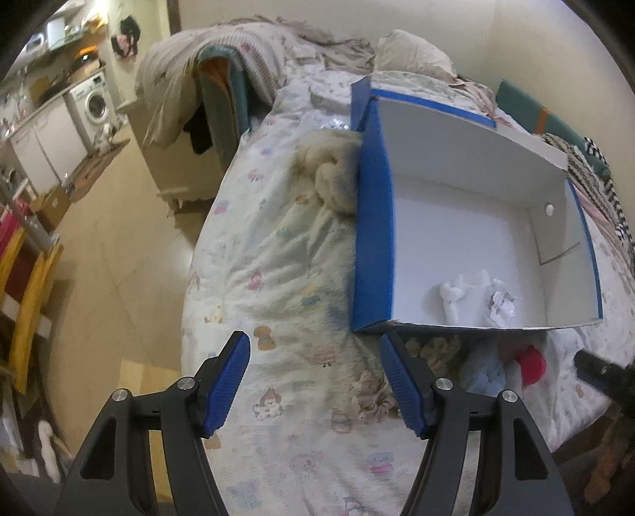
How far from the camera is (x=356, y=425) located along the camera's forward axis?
0.192 m

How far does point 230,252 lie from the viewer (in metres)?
0.290

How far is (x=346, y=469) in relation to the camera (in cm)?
16.6

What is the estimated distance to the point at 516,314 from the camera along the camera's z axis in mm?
255

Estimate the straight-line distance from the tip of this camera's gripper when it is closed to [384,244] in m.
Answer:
0.084

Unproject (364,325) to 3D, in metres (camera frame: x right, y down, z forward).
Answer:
(0.041, 0.046, 0.197)

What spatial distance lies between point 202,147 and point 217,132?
0.252m

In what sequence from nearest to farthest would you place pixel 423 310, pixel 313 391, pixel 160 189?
pixel 313 391 < pixel 423 310 < pixel 160 189

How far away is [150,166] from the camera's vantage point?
0.732 m

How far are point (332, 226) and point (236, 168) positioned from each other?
18.7 centimetres

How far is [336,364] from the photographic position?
0.732ft

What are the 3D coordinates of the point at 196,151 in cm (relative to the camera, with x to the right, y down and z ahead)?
(-38.8, -38.8, 66.6)

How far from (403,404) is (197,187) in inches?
38.94

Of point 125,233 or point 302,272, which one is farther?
point 125,233

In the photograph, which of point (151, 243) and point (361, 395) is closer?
point (361, 395)

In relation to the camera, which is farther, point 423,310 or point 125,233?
point 125,233

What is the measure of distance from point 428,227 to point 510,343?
0.647ft

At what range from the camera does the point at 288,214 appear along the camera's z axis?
0.320m

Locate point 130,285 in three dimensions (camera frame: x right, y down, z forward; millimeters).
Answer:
(-767, 65, 806)

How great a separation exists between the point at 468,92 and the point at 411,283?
1.127 metres

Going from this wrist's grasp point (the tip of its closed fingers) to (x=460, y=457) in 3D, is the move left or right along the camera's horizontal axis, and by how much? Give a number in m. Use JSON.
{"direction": "right", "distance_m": 0.038}

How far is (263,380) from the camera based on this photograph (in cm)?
21.3

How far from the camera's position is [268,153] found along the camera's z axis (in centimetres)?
37.6

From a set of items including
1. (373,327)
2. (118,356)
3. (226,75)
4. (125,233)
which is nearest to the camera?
(373,327)

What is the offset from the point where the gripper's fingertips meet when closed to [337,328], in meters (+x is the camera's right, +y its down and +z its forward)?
(0.023, 0.024, 0.111)

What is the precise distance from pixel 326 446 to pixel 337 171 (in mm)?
307

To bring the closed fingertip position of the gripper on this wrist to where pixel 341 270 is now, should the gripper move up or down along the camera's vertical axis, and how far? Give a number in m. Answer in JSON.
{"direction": "up", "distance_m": 0.034}
